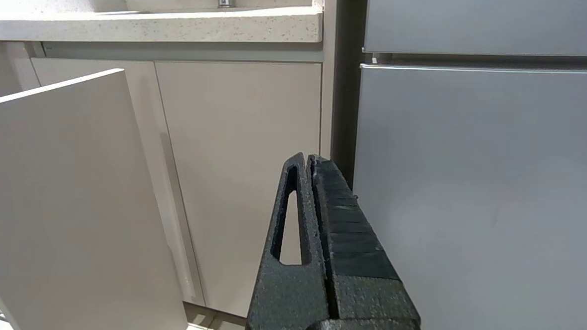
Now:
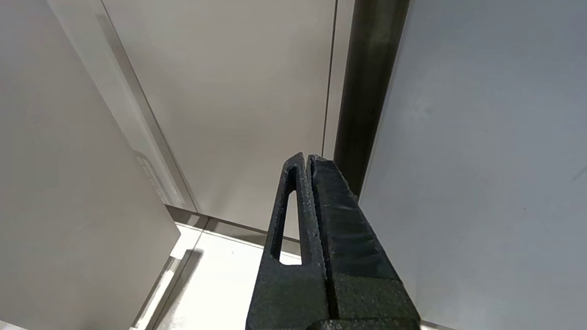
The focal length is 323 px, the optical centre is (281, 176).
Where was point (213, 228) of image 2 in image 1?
[217, 326]
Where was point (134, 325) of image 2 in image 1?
out of view
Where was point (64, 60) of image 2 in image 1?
[138, 161]
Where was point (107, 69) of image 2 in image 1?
[159, 173]
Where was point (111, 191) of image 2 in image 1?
[144, 266]
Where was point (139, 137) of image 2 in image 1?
[169, 230]
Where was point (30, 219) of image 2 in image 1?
[87, 273]
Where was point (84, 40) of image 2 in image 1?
[148, 152]
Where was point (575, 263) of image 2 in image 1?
[526, 316]
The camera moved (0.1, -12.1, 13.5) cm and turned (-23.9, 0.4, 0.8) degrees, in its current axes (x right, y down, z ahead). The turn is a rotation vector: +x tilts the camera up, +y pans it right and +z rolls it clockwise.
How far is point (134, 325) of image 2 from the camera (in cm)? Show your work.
Match in image 1: out of view, so can't triangulate
Depth by eye ≈ 78.1 cm
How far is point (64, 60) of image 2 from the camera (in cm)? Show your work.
Match in image 1: (138, 161)
Lens distortion: small
With the camera's turn undone = (138, 161) rotated by (23.9, -0.4, -0.8) degrees = (117, 17)
Shift in x = 117 − 64 = 53 px
Pixels from centre = 117 − 281 = -164 px
Depth = (focal length × move right − pixels from centre × move ahead) ÷ shift = (323 × 0.1 − (-164) × 13.5) ÷ 53 = (32.3 − (-2214)) ÷ 53 = 2246.3 ÷ 53 = 42.4 cm
